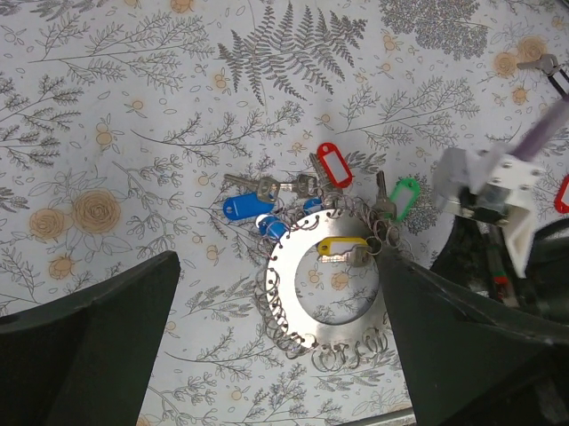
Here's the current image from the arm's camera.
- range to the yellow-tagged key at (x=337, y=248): 34 cm
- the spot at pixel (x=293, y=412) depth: 33 cm
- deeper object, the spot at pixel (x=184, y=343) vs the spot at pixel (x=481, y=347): the spot at pixel (x=184, y=343)
